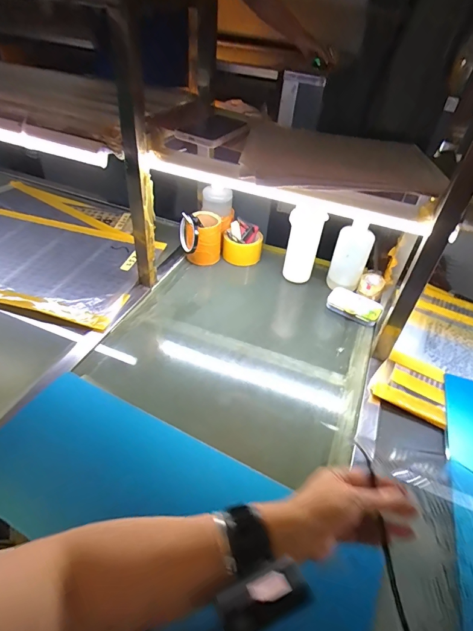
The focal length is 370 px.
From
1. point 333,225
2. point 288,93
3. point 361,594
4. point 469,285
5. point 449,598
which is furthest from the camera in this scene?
point 469,285

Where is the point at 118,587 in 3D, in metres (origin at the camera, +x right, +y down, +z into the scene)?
(-0.092, 0.213, 0.288)

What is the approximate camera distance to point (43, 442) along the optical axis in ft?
1.761

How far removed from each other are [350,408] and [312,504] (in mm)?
286

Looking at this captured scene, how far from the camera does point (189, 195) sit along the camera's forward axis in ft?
3.087

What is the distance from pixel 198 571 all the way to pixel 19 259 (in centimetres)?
72.0

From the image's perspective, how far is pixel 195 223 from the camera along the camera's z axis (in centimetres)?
80.8

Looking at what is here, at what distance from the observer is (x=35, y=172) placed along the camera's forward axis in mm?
1128

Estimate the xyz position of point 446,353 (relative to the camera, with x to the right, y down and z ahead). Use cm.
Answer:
(41.2, 7.4, 72.0)

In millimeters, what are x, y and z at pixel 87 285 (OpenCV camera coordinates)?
(-302, -62, 746)

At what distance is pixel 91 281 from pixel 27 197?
1.159 feet

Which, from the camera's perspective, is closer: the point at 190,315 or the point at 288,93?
the point at 190,315

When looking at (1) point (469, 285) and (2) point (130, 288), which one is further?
(1) point (469, 285)

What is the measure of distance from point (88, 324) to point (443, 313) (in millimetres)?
738

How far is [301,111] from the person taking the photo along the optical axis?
1509mm

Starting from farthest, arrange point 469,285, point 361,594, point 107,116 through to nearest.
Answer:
point 469,285, point 107,116, point 361,594

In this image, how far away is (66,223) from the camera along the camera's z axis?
0.897 m

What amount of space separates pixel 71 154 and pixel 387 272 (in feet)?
2.321

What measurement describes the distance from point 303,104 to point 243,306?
3.618 ft

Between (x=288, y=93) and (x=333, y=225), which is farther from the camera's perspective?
(x=288, y=93)

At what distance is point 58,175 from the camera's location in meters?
1.157

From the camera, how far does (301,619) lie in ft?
1.385

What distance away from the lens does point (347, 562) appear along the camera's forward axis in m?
0.441
